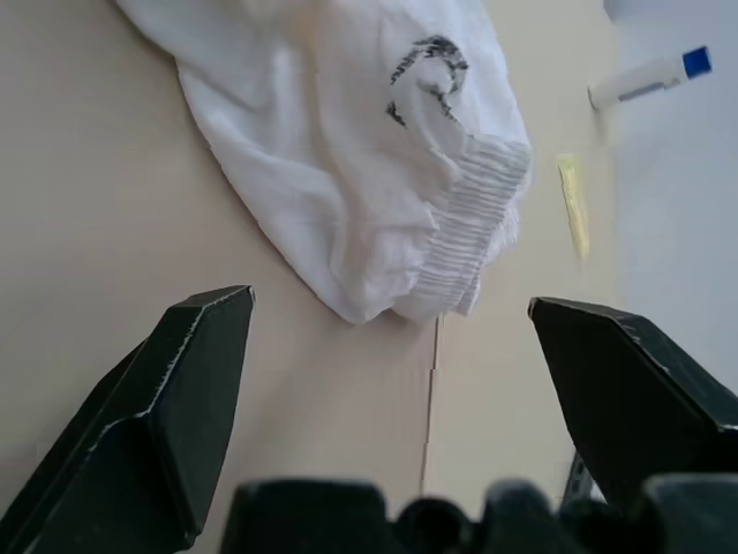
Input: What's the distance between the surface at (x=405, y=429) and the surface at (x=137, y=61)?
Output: Approximately 18.5 cm.
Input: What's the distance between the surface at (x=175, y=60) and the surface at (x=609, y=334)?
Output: Approximately 14.3 cm.
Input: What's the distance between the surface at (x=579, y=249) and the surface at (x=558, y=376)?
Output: Approximately 42.3 cm.
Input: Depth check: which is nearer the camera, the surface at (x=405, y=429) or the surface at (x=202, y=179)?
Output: The surface at (x=202, y=179).
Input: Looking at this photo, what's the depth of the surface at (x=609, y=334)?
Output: Approximately 7.2 cm.
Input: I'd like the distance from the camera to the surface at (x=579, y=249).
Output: Approximately 46.8 cm.
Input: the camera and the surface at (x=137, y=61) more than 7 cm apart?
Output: Yes.
